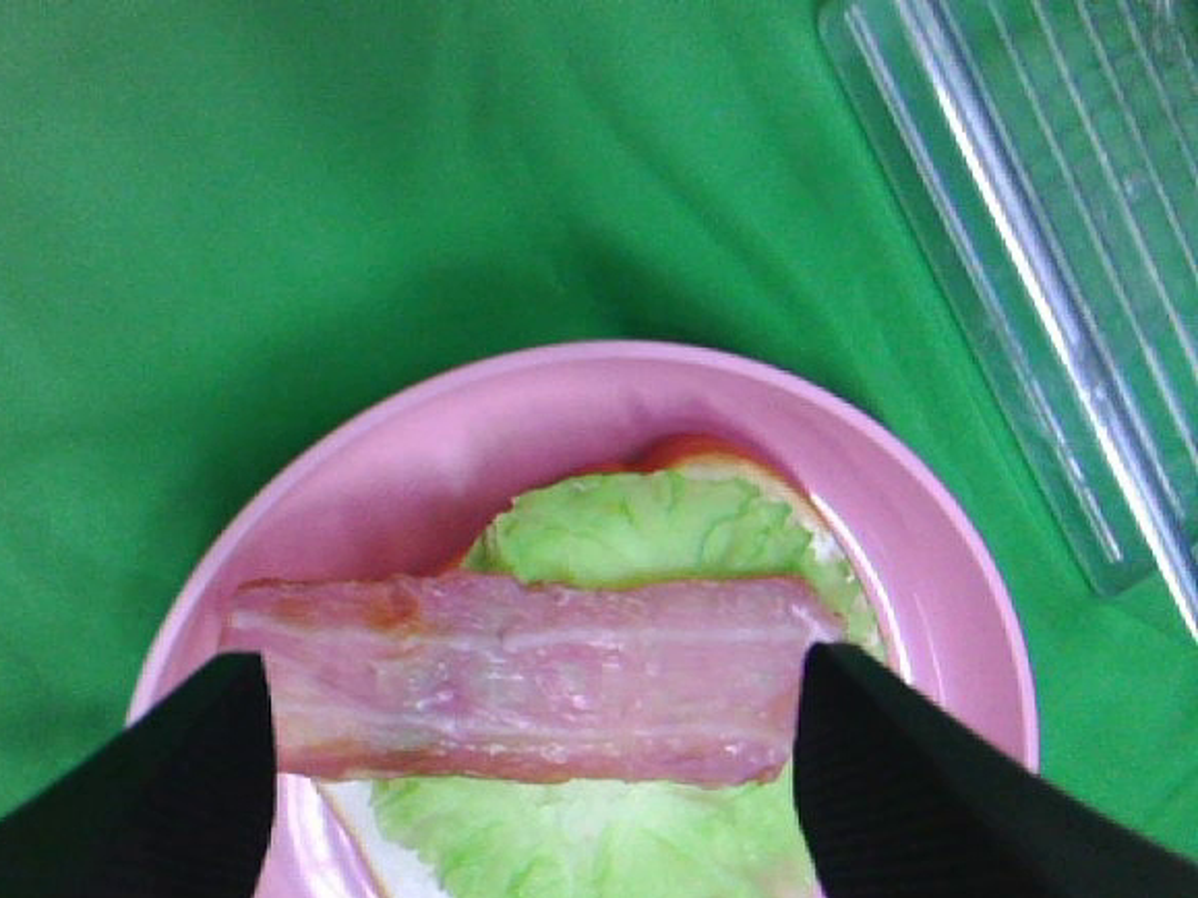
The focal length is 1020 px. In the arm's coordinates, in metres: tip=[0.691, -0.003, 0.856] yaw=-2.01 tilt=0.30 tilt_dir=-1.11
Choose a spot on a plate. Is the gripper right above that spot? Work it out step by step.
Plate: at (400, 487)
Going straight down, the gripper lands at: (424, 520)
Gap right in the picture ≈ -0.006 m
Gap up in the picture ≈ 0.008 m
Picture right, in the arm's axes = (cos(yaw), sin(yaw)) = (cos(-2.01), sin(-2.01)) = (-0.425, -0.905)
Picture up, in the arm's axes = (-sin(yaw), cos(yaw)) = (0.905, -0.425)
Move = gap right · picture right + gap up · picture up = -0.006 · (-0.425, -0.905) + 0.008 · (0.905, -0.425) = (0.010, 0.002) m
New position = tip + move = (0.691, -0.003) + (0.010, 0.002) = (0.701, -0.001) m
Distance to move = √(0.010² + 0.002²) = 0.010 m
Lined up (within 0.02 m)? 0.010 < 0.02, so yes
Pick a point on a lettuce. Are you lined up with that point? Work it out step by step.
Lettuce: at (599, 880)
Going straight down, the gripper lands at: (424, 520)
Gap right in the picture ≈ 0.039 m
Gap up in the picture ≈ -0.080 m
Picture right, in the arm's axes = (cos(yaw), sin(yaw)) = (cos(-2.01), sin(-2.01)) = (-0.425, -0.905)
Picture up, in the arm's axes = (-sin(yaw), cos(yaw)) = (0.905, -0.425)
Move = gap right · picture right + gap up · picture up = 0.039 · (-0.425, -0.905) + (-0.080) · (0.905, -0.425) = (-0.089, -0.001) m
New position = tip + move = (0.691, -0.003) + (-0.089, -0.001) = (0.602, -0.004) m
Distance to move = √((-0.089)² + (-0.001)²) = 0.089 m
Lined up (within 0.02 m)? 0.089 ≥ 0.02, so no
